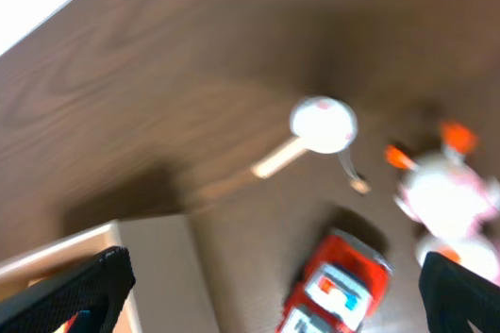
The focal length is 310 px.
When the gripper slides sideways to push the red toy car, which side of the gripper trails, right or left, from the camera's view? left
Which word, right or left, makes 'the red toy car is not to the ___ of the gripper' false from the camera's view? right
